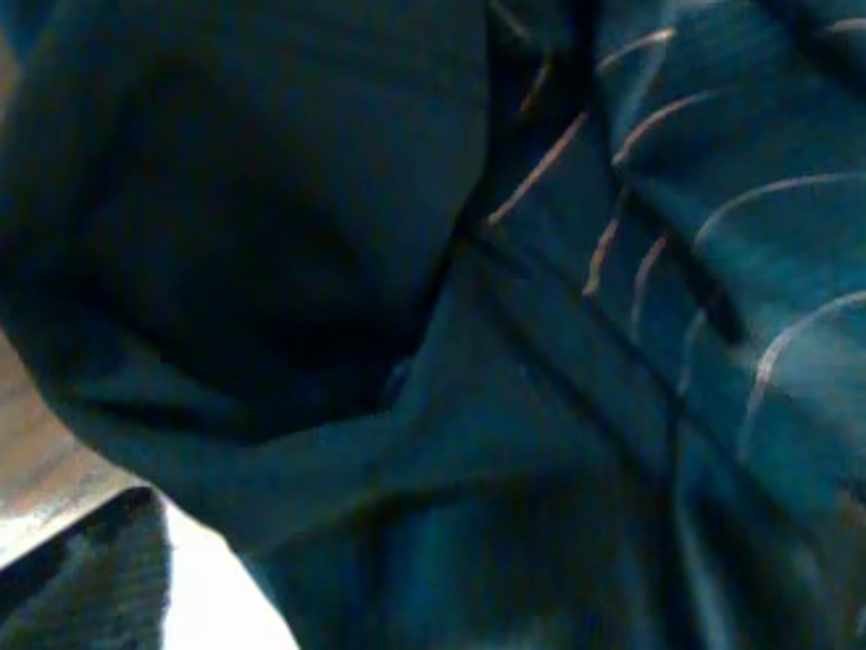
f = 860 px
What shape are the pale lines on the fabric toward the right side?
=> Thin, curved stripes
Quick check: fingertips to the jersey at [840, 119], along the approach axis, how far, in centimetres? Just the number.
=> 3.3
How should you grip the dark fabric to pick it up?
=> Pinch a raised fold
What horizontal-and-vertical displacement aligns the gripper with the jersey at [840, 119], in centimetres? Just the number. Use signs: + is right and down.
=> [+4.4, -4.1]
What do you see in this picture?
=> A close, blurry view of crumpled dark blue-green fabric with thin pale stripes on part of it, with a brownish surface and a bright white patch showing at the left.
